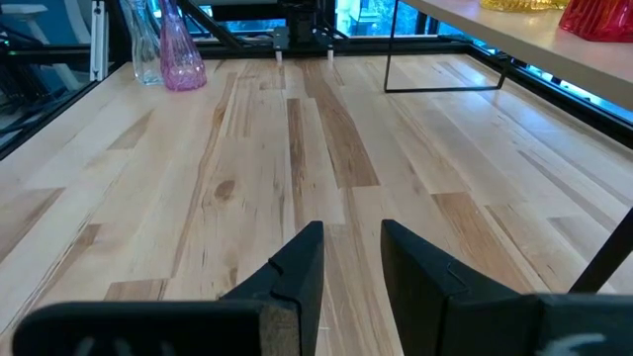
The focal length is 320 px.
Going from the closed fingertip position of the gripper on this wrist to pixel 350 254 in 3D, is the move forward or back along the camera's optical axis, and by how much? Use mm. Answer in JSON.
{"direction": "forward", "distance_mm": 142}

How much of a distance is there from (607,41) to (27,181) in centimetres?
50.9

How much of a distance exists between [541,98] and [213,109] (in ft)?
1.699

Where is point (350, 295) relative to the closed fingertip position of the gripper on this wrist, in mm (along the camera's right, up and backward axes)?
(9, -62, -113)

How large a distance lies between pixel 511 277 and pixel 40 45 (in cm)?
89.4

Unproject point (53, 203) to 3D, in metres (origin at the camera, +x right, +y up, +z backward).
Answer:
(-0.250, -0.023, -0.296)

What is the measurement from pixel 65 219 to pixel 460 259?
335 millimetres

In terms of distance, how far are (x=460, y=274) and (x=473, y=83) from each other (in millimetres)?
578

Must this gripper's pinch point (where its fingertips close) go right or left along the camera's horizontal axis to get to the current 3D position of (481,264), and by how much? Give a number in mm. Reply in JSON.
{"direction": "right", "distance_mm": 111}

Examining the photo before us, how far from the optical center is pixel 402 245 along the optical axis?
0.276 ft

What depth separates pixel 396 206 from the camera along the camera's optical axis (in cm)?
29.9

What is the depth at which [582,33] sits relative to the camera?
221 mm

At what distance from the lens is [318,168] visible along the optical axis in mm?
346

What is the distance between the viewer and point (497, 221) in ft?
0.926

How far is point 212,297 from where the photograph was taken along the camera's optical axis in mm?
219

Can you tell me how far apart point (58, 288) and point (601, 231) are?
429 millimetres

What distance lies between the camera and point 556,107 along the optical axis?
1.597 ft

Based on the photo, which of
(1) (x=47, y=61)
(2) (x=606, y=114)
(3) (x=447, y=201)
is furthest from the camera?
(1) (x=47, y=61)

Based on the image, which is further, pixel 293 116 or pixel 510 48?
pixel 293 116

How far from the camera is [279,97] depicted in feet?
1.660

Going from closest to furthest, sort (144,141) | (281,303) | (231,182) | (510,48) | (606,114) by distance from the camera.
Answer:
(281,303) → (510,48) → (231,182) → (144,141) → (606,114)

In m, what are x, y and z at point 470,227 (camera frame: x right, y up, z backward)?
(0.127, -0.042, -0.275)

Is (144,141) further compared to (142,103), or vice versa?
(142,103)

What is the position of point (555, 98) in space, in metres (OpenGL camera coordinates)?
(0.366, 0.126, -0.500)

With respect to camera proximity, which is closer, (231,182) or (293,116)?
(231,182)

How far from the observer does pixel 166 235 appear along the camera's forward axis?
0.868ft

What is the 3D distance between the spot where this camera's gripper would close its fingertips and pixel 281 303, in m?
0.056
